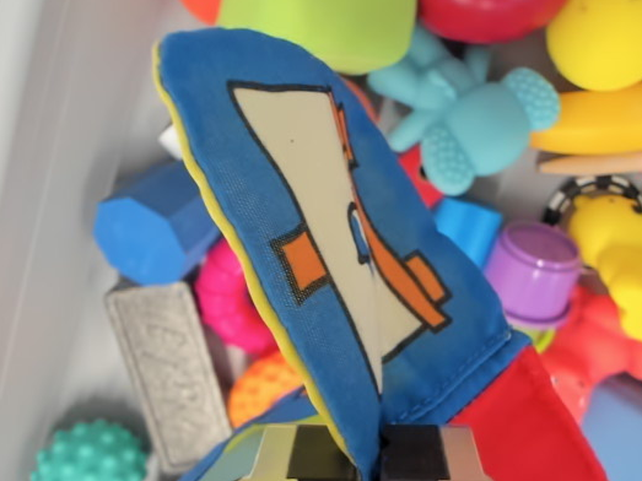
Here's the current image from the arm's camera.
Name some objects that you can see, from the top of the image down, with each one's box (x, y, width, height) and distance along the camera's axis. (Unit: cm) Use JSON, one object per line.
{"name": "teal dragonfly toy", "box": [368, 27, 192, 168], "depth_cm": 31.1}
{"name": "blue hexagonal block", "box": [93, 162, 127, 124], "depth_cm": 31.6}
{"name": "blue hexagonal block", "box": [433, 198, 69, 71], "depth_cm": 34.4}
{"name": "purple toy cup", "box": [485, 221, 97, 109], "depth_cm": 32.5}
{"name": "pink ring toy", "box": [195, 239, 82, 117], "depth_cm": 34.9}
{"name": "silver metal bar", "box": [106, 282, 125, 192], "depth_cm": 37.0}

